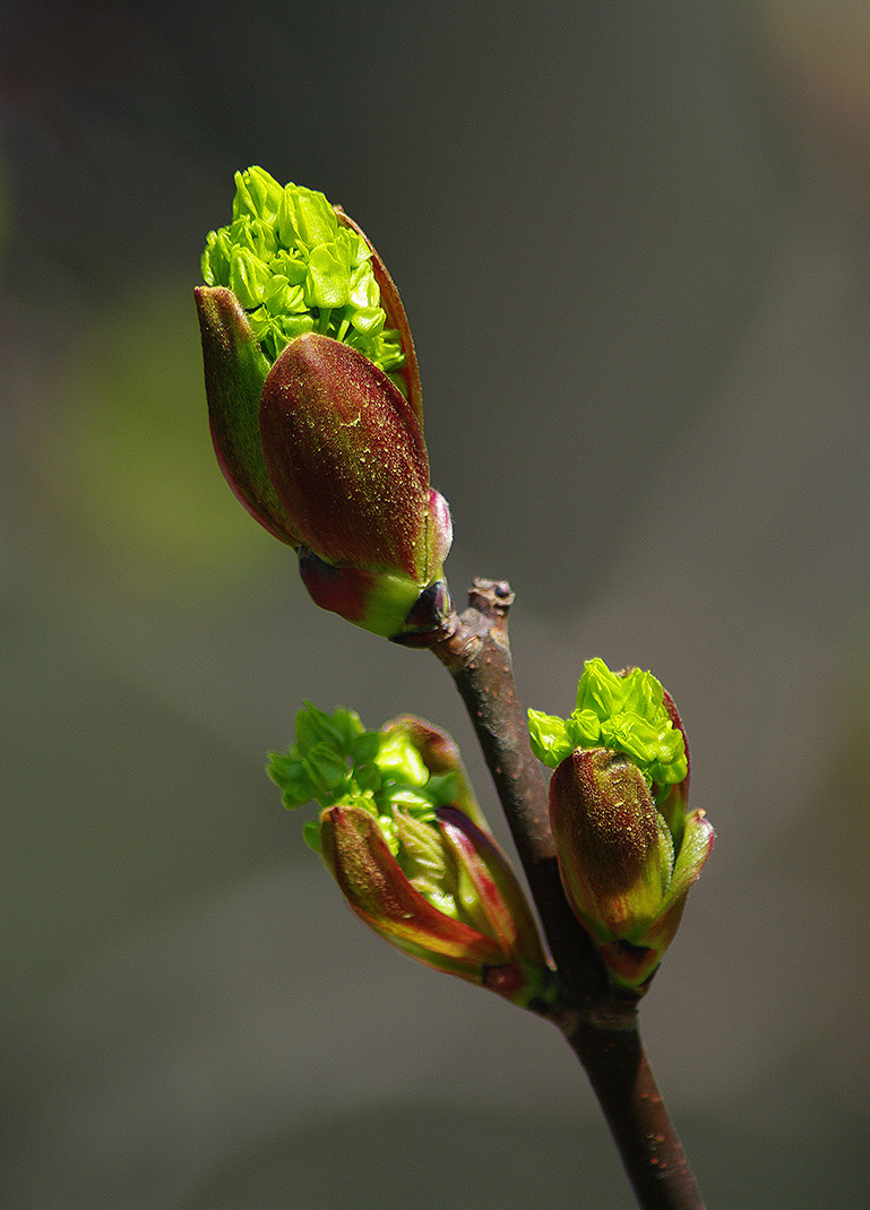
**Question:** Tell me how far into the scene point column 309, row 466 sits, measured from the camera. No need to be exact. Tell me briefly.
**Answer:** From the viewpoint of this photo, point column 309, row 466 is 0.04 meters away.

**Question:** What's the depth to the bud at column 322, row 408? No need to be exact. Tell me briefly.
**Answer:** The camera is separated from the bud at column 322, row 408 by 0.04 meters.

**Question:** Distance from camera to the reddish brown bud scale at column 345, row 456: does it exceed 0.07 meters?
**Answer:** No.

**Question:** depth of point column 467, row 630
No need to be exact. Tell me briefly.
**Answer:** From the viewpoint of this photo, point column 467, row 630 is 0.05 meters away.

**Question:** camera to point column 416, row 853 distance pls
No need to be exact. Tell me briefly.
**Answer:** Seen from the camera, point column 416, row 853 lies at a depth of 0.05 meters.

